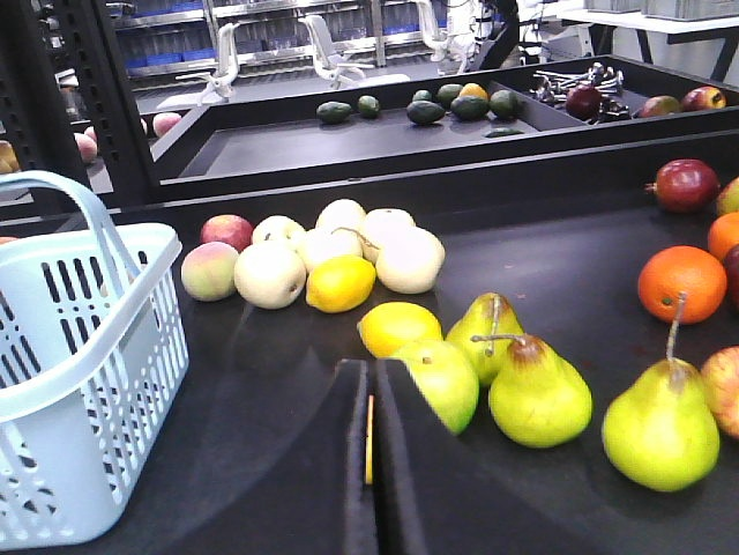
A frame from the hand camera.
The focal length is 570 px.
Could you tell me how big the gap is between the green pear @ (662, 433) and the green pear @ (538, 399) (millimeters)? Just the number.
12
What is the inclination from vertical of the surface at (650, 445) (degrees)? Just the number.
34
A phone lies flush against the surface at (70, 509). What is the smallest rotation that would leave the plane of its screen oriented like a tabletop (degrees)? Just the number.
86
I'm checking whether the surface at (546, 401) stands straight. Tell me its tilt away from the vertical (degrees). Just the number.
34
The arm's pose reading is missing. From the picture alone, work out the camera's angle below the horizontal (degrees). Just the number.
28
